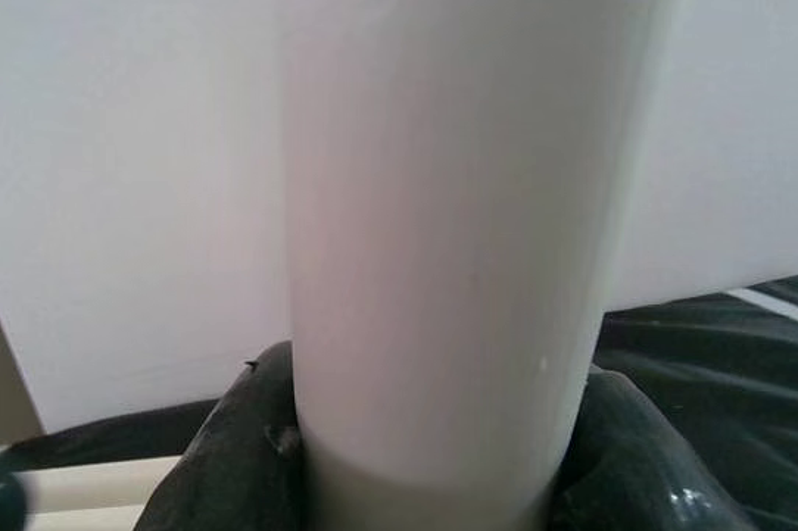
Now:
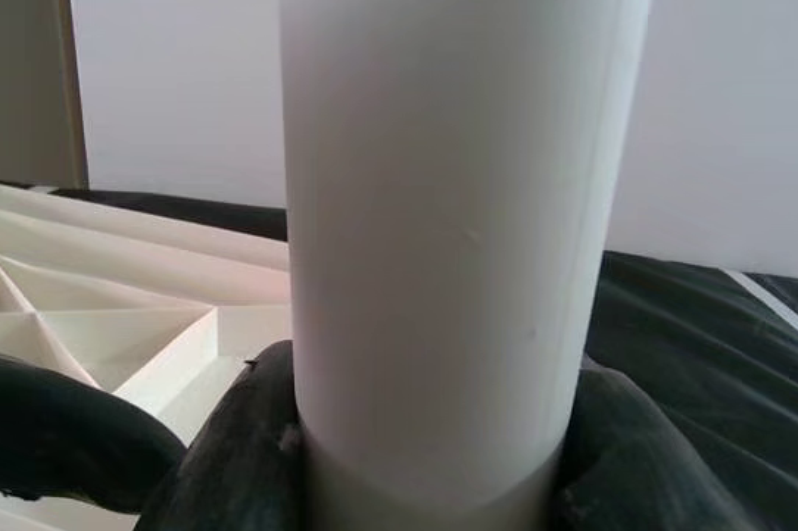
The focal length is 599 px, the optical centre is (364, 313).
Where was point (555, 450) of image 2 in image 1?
on the gripper
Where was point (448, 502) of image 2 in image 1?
moved
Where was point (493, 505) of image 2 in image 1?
moved
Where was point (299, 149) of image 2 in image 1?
moved
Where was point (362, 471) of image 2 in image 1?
moved
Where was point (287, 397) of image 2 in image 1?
on the gripper
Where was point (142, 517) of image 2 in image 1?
on the gripper
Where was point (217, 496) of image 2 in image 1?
on the gripper
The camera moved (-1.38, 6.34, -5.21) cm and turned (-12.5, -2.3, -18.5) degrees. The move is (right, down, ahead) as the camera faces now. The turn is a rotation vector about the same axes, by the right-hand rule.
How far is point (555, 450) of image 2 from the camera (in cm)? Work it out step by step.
Same point in image 1: it moves with the camera, so can't triangulate
Depth by eye ≈ 6.8 cm
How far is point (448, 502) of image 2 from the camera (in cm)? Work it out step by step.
Same point in image 1: it moved, so can't triangulate
Depth by eye ≈ 6.5 cm
